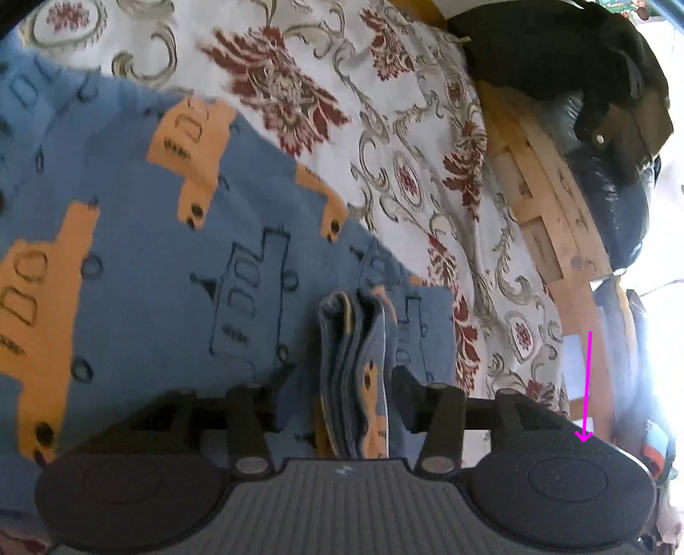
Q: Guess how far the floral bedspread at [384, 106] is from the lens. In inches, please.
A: 16.0
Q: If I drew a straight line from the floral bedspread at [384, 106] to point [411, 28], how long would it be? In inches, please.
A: 10.5
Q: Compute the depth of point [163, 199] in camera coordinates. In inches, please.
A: 4.9
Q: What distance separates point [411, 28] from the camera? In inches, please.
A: 17.8
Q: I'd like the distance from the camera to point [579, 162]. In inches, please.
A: 20.1
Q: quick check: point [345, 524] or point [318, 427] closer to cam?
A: point [345, 524]
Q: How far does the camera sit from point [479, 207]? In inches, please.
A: 17.8
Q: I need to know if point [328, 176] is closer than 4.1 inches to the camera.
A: no
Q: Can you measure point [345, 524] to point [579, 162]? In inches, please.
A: 30.3
